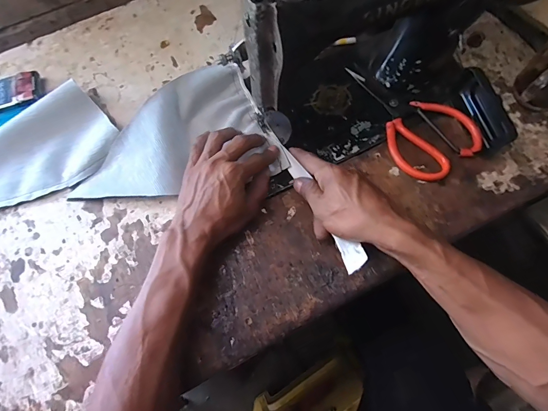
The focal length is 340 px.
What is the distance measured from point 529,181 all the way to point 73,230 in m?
0.57

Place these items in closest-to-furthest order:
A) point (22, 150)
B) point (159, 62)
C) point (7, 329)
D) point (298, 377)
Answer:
point (7, 329)
point (22, 150)
point (159, 62)
point (298, 377)

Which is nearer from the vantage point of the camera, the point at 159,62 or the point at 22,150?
the point at 22,150

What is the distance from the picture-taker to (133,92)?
490mm

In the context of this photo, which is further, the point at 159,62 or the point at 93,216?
the point at 159,62

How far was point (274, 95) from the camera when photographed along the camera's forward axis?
1.236ft

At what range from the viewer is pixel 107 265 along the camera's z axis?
15.42 inches

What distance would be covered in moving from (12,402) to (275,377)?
711mm

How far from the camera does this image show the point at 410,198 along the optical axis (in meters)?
0.42

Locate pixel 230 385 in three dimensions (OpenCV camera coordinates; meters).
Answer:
(-0.124, 0.515, 0.957)

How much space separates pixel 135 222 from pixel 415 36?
0.41m

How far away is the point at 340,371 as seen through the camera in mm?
774

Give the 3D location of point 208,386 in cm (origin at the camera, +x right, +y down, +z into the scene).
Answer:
(-19.1, 52.2, 96.6)

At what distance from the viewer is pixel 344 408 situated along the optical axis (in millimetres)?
603

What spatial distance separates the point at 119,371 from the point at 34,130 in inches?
13.88

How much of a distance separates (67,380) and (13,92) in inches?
15.80

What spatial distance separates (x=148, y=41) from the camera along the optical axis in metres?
0.52

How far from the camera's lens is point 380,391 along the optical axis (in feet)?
1.72

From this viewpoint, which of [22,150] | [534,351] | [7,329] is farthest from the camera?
[22,150]

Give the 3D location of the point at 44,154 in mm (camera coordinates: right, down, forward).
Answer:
(-314, -70, 450)

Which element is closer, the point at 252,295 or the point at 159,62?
the point at 252,295

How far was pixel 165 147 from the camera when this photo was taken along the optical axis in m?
0.43

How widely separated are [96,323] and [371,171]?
1.215 ft
